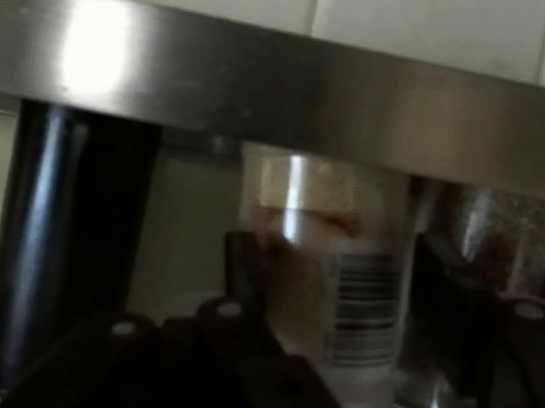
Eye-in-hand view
Along its longest axis, the barcode seen at (366, 275) measures 1.1 inches.
